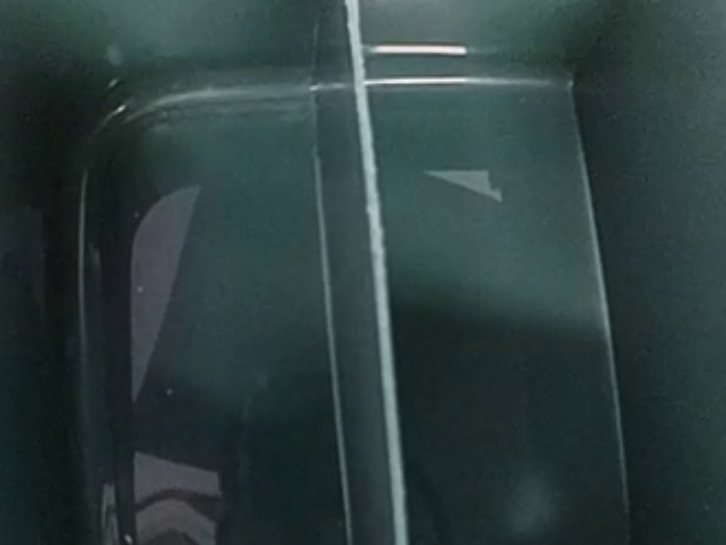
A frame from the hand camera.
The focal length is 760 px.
The picture puts pixel (313,253) at a depth of 155mm.
Along the camera's viewing axis, pixel (621,497) is 151mm out.
Measured point to point, pixel (511,1) and pixel (504,335) are 68mm apart.
The estimated distance from pixel (621,497) to pixel (73,385) is 116mm.
In camera coordinates, pixel (513,488) has a depth of 149mm.
